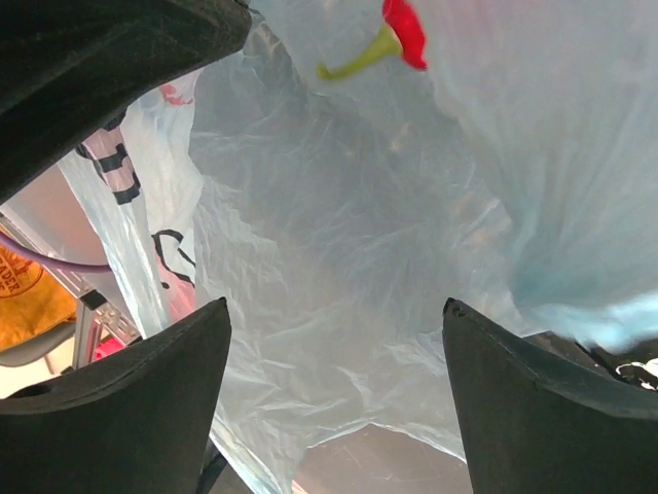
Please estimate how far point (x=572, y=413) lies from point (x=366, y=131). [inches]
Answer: Around 11.4 in.
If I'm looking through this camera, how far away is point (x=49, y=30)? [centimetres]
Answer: Around 7.1 cm.
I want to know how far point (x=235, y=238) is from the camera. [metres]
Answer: Around 0.347 m.
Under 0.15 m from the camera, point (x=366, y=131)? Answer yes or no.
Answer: No.
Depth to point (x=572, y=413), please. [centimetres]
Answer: Around 6.5 cm.
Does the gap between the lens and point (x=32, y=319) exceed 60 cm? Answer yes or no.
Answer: Yes.
